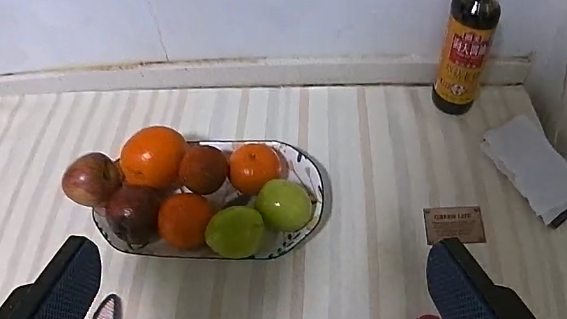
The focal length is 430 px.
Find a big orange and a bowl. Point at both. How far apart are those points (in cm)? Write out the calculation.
Big orange: at (154, 156), depth ≈ 47.4 cm
Bowl: at (318, 206), depth ≈ 46.4 cm
Offset in the image plane ≈ 19.0 cm
Depth offset = 47.4 - 46.4 = 1.0 cm
Straight-line distance = sqrt(offset in the image plane^2 + depth offset^2) = sqrt(19.0^2 + 1.0^2) = 19.0 cm
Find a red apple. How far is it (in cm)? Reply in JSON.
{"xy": [91, 179], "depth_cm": 44.7}
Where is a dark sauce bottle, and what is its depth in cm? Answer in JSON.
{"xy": [468, 39], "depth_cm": 46.5}
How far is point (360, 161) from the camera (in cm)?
53.0
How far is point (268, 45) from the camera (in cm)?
59.2
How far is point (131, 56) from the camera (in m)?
0.619
